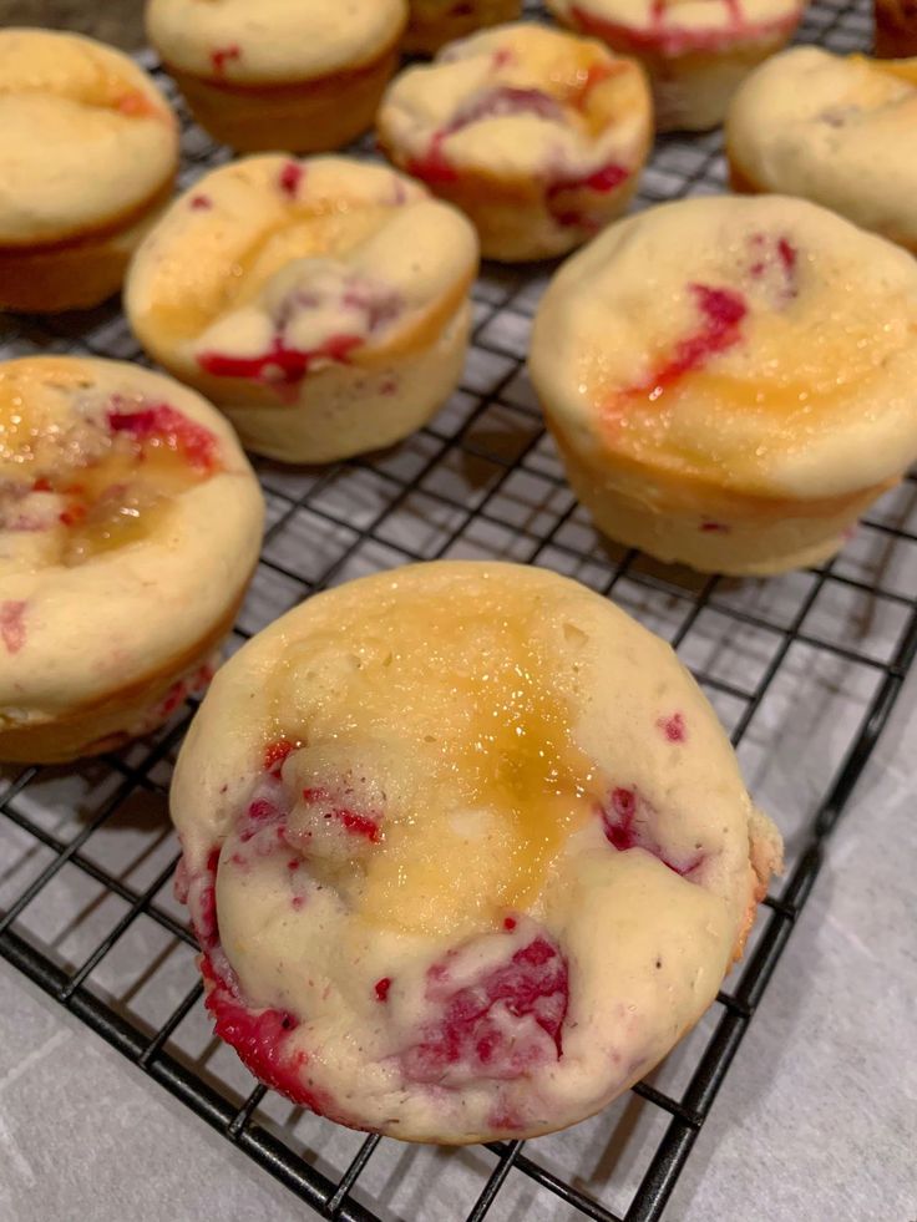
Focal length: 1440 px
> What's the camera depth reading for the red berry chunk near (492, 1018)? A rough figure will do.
7 inches.
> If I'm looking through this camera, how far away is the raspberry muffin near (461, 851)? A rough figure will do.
7 inches.
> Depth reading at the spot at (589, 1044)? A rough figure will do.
7 inches.
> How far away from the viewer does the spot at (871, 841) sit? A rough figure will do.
9 inches.
